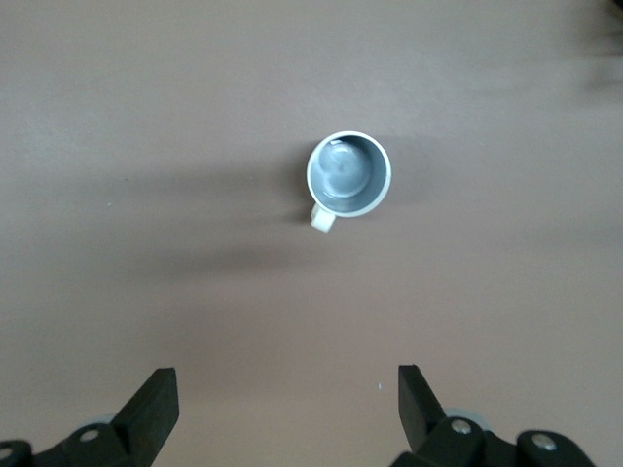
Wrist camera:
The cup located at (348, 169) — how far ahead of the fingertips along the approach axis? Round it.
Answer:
Still 12 inches.
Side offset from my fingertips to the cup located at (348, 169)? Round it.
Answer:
Something like 2 inches right.
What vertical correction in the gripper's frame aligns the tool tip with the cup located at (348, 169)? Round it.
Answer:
You'd move 4 inches up.
